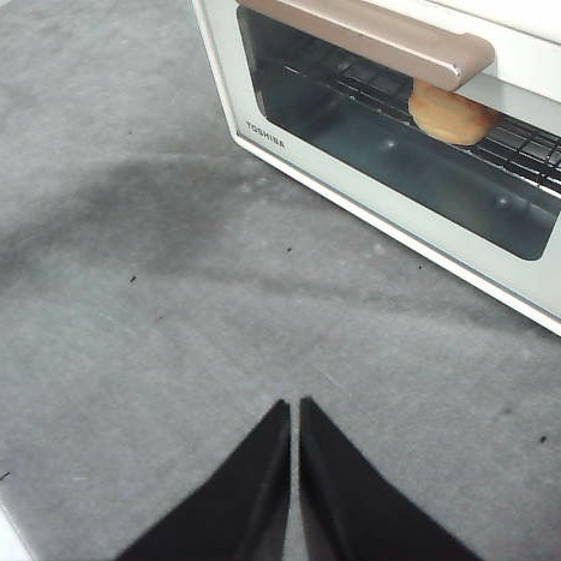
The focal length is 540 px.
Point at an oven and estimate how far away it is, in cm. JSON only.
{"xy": [323, 102], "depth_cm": 45.7}
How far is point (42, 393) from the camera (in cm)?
37.4
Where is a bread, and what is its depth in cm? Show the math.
Position in the image: (448, 117)
Edge pixels: (408, 102), (487, 131)
Span in the image = √((487 - 408)² + (131 - 102)²) = 84 px
Actual span ≈ 4.7 cm
Distance from the camera = focal length × actual span / span in the image = 540 × 4.7 / 84 = 30.2 cm
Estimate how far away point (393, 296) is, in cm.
38.3
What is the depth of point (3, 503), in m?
0.33
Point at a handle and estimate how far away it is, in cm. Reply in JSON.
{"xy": [428, 53], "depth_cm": 22.3}
